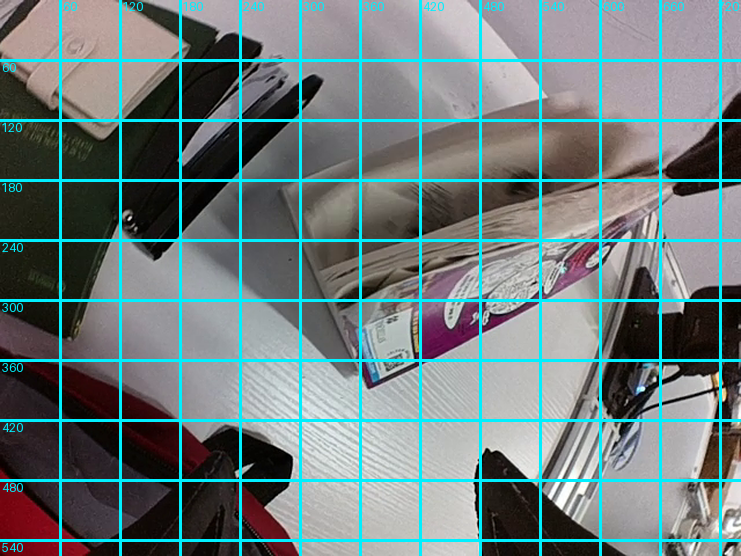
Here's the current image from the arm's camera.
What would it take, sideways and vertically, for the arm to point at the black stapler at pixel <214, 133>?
Go 85 mm left and 69 mm up.
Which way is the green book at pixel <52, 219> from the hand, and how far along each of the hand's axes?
To get to the green book at pixel <52, 219>: 167 mm left, 40 mm up and 99 mm forward.
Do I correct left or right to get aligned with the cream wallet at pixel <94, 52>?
Left, as far as I can tell.
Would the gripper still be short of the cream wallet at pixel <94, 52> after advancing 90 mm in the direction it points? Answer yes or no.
yes
